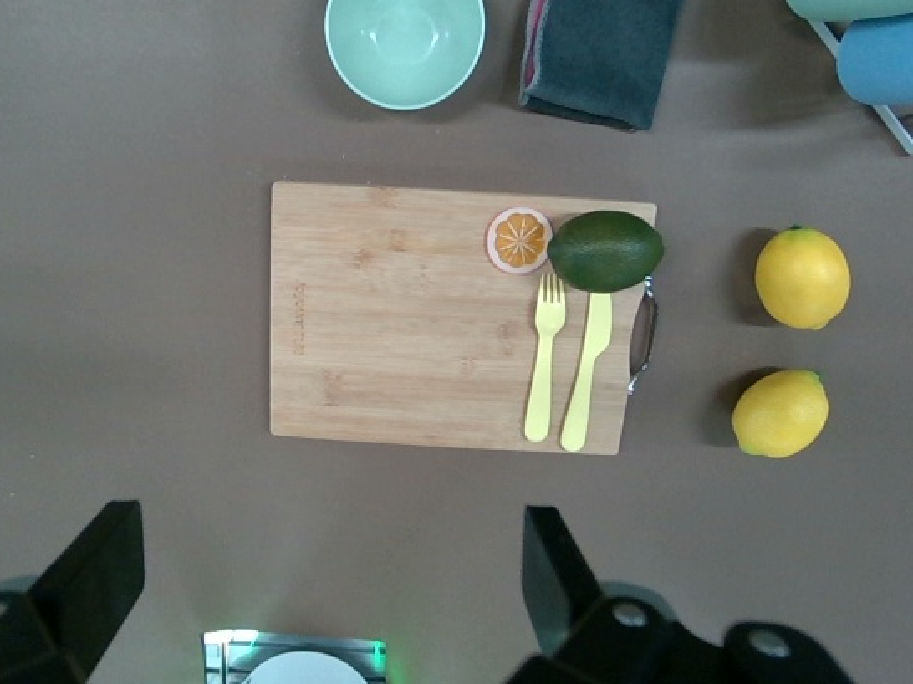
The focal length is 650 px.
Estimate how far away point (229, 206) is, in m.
0.572
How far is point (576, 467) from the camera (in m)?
0.622
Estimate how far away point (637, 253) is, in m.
0.495
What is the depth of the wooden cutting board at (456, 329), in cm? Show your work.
Actual span ≈ 23.5 cm
Edges: (450, 445), (464, 193)
Span in pixels = √((464 − 450)² + (445 − 193)²) = 252 px
Depth = focal length × actual span / span in pixels = 650 × 23.5 / 252 = 60.6 cm
